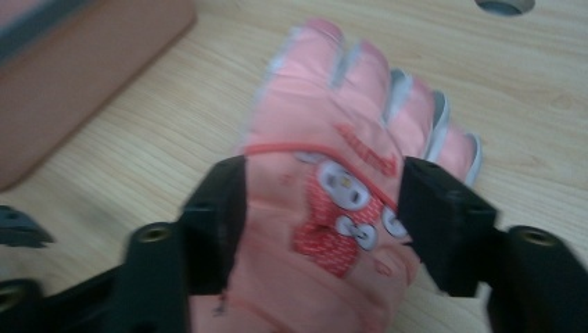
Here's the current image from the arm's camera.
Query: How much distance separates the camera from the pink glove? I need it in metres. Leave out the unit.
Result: 0.142
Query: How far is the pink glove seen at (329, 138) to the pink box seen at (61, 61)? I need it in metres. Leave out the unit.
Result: 0.207
